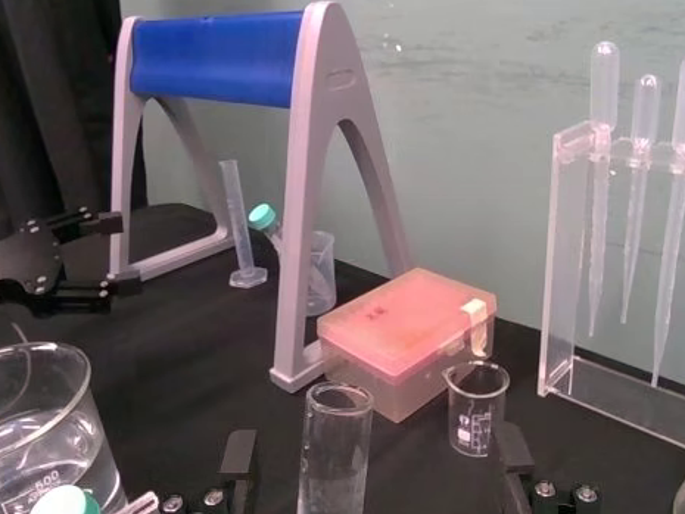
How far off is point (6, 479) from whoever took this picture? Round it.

~25 cm.

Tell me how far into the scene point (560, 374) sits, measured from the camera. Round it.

~43 cm.

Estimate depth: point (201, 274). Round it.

~66 cm.

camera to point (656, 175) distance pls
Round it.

~60 cm.

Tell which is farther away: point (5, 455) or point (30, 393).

Point (30, 393).

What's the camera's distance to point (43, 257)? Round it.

~42 cm.

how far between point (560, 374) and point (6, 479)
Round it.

~35 cm.

